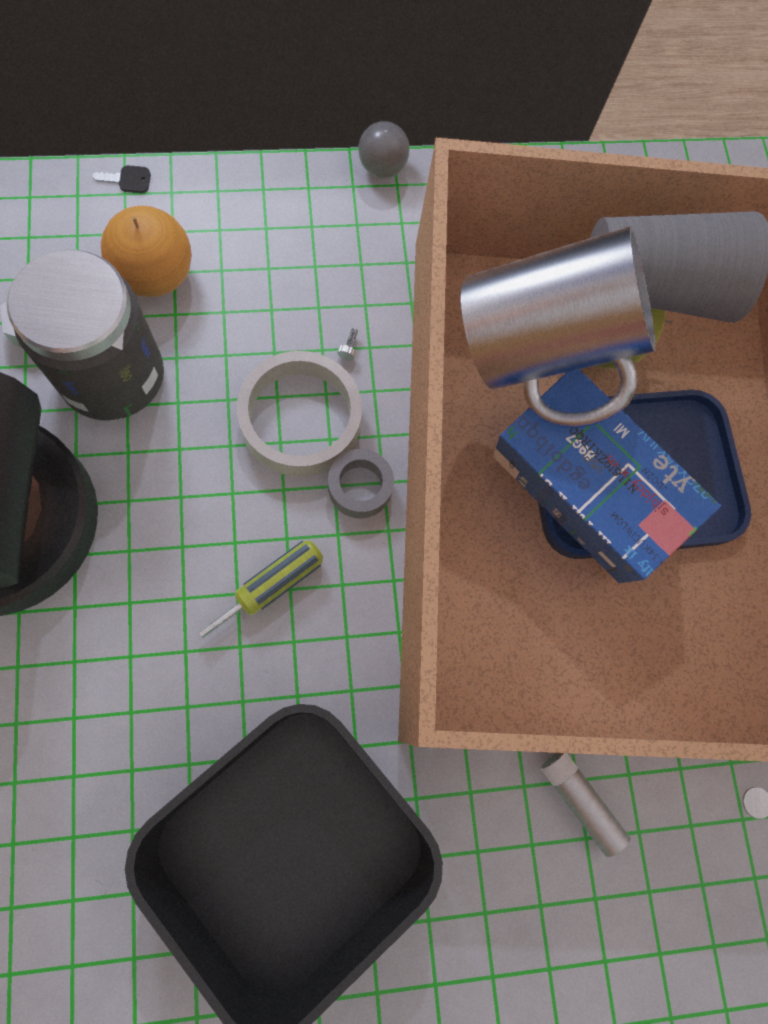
<question>what depth is the ball at column 383, row 149 at
Answer in millimetres. Reply in plain English.</question>
<answer>The camera is 616 mm from the ball at column 383, row 149.</answer>
<question>Which has more distance from the camera: the mug at column 561, row 320 or the key at column 128, row 178? Reply in plain English.</question>
<answer>The key is more distant.</answer>
<question>Judging by depth only, is the point at column 522, row 246 nearer to the viewer than the cup at column 700, row 261? True or false?</question>
<answer>false</answer>
